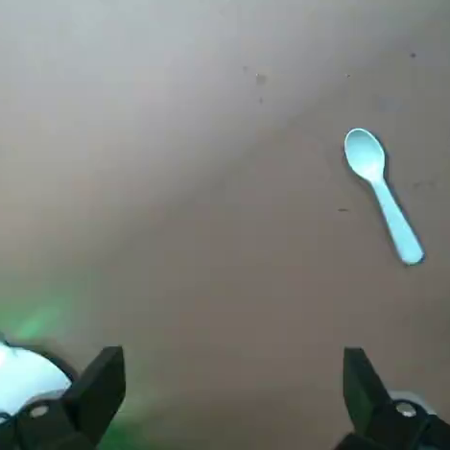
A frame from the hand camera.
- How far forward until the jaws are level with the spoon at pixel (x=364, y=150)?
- About 21.3 centimeters.
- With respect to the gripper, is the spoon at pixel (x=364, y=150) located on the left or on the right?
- Right, I think.
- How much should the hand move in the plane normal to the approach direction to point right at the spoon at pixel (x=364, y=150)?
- The gripper should go 11.0 centimeters right and 9.9 centimeters up.
